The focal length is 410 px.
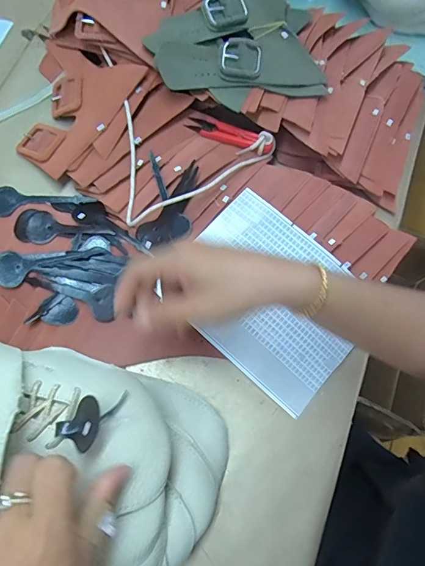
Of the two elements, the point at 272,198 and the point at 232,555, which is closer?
the point at 232,555

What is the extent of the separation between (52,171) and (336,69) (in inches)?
13.56

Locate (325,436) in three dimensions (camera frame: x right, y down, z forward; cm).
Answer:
(11.6, 15.8, 42.3)

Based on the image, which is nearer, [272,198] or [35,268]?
[35,268]

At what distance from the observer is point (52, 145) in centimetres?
47.6

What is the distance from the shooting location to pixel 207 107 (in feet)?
1.567

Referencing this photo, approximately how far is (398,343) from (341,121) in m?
0.260

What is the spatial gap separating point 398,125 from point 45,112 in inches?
16.95

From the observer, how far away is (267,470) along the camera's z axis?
40.7 cm

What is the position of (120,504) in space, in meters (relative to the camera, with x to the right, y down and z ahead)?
(-0.064, 0.155, 0.288)

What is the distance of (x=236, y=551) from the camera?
383 mm

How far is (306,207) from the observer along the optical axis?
0.455 m

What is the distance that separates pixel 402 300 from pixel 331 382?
0.483ft

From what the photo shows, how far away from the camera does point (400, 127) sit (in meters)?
0.501

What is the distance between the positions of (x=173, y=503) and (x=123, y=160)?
1.131ft

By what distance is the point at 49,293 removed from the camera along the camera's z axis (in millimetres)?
415

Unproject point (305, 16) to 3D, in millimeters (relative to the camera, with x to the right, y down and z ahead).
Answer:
(107, -306, 472)

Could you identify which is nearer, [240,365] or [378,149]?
[240,365]

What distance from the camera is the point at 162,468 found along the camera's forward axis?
0.314m

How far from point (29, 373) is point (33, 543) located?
137 mm

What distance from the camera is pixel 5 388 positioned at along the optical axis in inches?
11.25

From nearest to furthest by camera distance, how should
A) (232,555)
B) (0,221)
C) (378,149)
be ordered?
1. (232,555)
2. (0,221)
3. (378,149)

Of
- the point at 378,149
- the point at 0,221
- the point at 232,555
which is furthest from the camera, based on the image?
the point at 378,149
